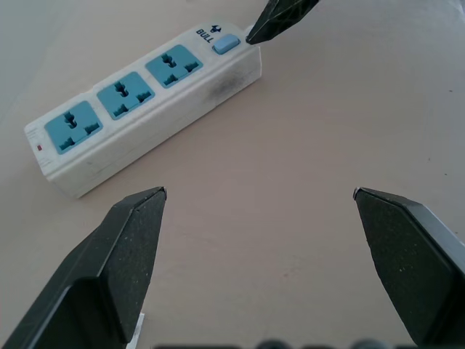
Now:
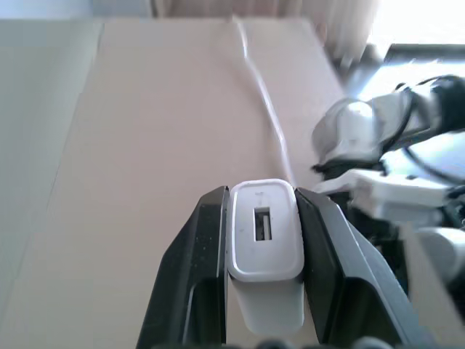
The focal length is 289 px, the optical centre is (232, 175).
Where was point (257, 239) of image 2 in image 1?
moved
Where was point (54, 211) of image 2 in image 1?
out of view
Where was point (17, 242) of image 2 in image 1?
[52, 17]
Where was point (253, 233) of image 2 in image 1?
moved
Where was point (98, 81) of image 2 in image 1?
out of view
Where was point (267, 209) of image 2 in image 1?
moved
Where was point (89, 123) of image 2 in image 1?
out of view
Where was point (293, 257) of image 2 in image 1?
moved
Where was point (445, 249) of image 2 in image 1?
out of view
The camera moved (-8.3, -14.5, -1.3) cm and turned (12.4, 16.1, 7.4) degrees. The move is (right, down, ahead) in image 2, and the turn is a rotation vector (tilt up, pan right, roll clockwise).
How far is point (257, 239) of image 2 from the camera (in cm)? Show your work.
Match in image 1: it moved, so can't triangulate
Estimated depth ≈ 8.0 cm
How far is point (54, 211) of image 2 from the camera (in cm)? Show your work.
Match in image 1: out of view, so can't triangulate
Estimated depth ≈ 30.4 cm
